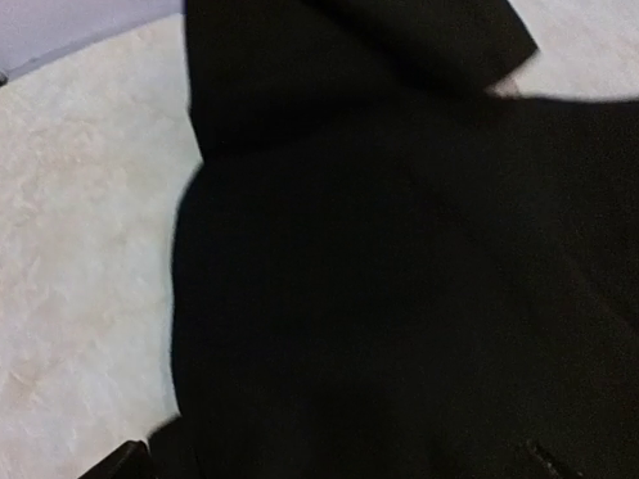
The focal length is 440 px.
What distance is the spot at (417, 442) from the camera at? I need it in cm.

21.2 cm

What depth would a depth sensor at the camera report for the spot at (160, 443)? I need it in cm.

22.8 cm

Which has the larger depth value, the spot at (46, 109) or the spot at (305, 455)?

the spot at (46, 109)

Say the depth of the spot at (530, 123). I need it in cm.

25.2 cm

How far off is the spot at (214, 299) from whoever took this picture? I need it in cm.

24.5 cm

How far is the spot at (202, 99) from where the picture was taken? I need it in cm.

22.2 cm

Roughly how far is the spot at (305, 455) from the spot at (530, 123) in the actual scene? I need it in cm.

24.1 cm

